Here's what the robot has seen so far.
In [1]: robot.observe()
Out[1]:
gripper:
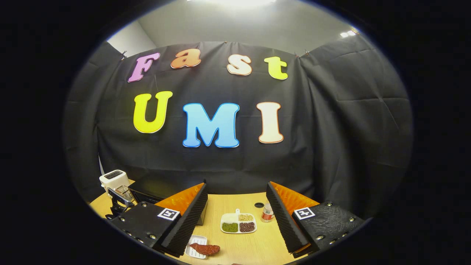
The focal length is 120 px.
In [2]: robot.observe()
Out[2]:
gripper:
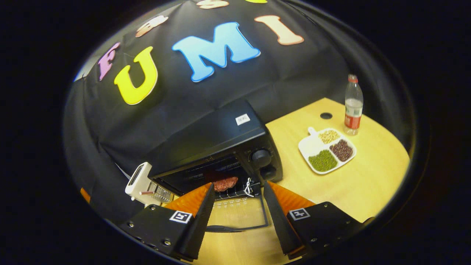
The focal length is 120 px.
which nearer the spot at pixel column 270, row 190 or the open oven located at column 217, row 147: The spot at pixel column 270, row 190.
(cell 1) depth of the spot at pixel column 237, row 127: 71.7 cm.
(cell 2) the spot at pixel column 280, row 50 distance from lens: 38.9 cm.
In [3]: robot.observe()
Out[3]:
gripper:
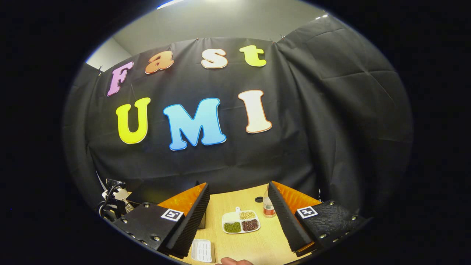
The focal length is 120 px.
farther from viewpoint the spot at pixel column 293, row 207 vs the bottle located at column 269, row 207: The bottle located at column 269, row 207.
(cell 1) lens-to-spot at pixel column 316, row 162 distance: 67.8 cm.
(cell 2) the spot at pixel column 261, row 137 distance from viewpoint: 20.4 cm.
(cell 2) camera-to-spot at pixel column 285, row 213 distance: 6.5 cm.
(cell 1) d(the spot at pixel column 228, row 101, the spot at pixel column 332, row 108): 71.6 cm.
